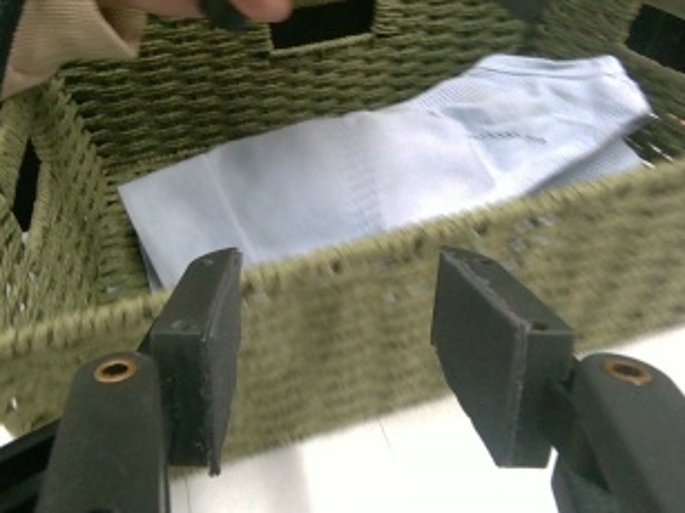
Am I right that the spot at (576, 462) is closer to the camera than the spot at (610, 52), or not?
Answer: Yes.
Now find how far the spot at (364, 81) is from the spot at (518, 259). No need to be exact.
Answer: Approximately 0.26 m.
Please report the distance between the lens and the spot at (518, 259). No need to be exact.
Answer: Approximately 0.18 m.
